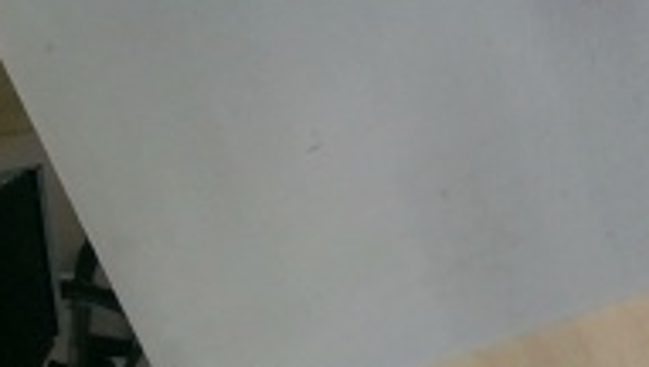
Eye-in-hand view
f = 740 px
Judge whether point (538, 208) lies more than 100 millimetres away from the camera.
yes

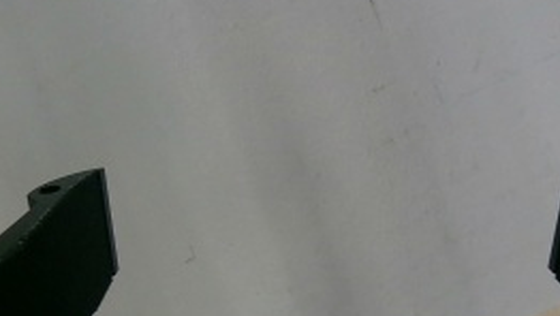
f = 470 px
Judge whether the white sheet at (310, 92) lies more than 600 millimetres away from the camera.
no

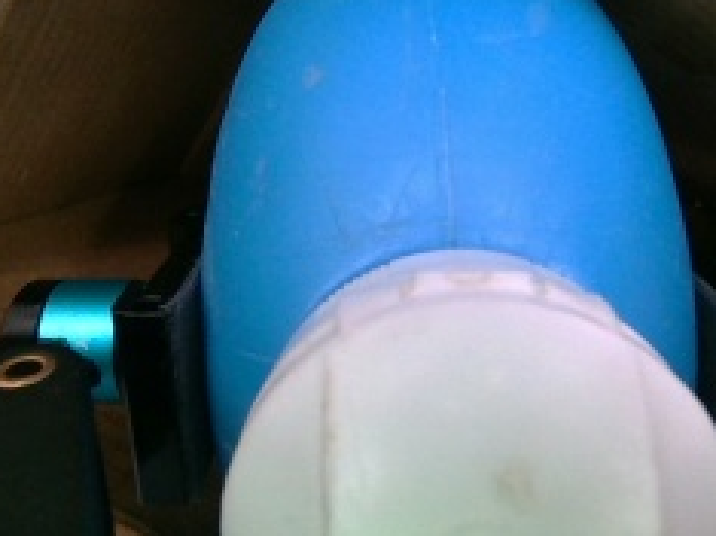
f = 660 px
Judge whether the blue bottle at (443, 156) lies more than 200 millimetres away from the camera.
no

